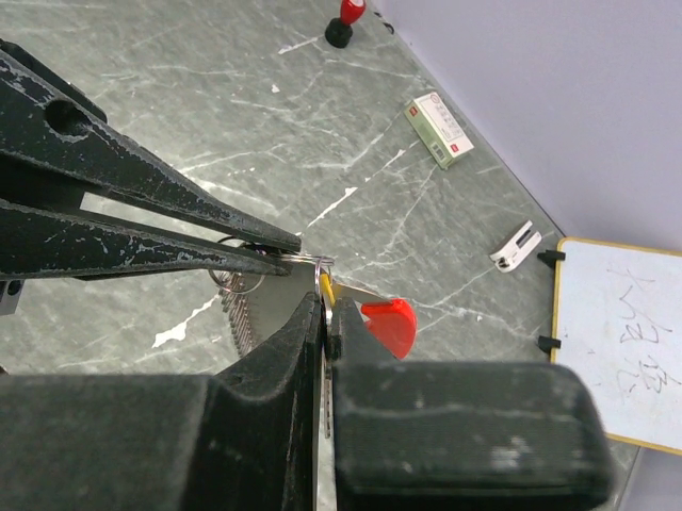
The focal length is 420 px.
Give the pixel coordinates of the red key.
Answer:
(390, 326)

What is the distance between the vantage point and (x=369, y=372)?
0.04 metres

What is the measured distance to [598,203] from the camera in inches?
27.24

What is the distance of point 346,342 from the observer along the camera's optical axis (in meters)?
0.10

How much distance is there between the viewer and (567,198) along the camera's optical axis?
723 millimetres

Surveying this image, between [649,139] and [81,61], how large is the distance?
0.74 metres

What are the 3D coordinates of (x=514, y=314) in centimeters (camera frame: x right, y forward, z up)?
(25.2, 63.6, -9.5)

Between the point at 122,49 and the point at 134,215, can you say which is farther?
the point at 122,49

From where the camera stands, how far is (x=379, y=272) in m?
0.56

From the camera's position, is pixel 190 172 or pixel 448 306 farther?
pixel 448 306

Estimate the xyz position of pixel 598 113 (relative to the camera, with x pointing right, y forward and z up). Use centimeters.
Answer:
(36.6, 61.0, 20.5)

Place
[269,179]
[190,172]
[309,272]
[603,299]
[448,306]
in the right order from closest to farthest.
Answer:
[309,272], [190,172], [269,179], [448,306], [603,299]

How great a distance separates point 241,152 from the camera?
532 millimetres

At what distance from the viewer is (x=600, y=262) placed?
65.9 cm

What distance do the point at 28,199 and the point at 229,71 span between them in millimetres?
527

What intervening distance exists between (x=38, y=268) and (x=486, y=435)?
0.10 meters

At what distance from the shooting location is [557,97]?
2.077 feet

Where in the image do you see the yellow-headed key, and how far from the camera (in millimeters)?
(326, 285), 147 millimeters

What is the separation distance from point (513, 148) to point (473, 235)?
0.20m
